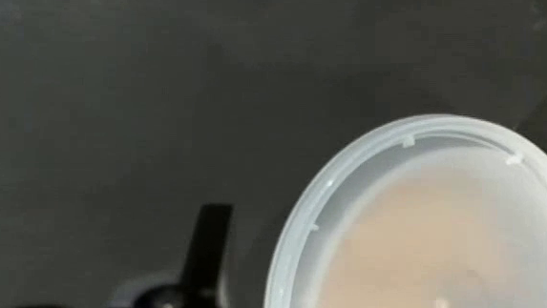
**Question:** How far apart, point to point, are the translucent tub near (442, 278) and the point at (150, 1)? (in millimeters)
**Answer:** About 136 millimetres

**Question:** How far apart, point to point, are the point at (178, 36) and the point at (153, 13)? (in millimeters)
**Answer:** About 11 millimetres

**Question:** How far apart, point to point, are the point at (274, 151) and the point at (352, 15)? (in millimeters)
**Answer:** About 59 millimetres

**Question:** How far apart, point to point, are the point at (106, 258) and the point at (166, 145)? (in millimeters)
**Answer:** About 42 millimetres

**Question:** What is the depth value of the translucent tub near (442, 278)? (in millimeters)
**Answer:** About 237 millimetres

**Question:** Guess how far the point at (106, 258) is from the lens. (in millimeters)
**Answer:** About 229 millimetres

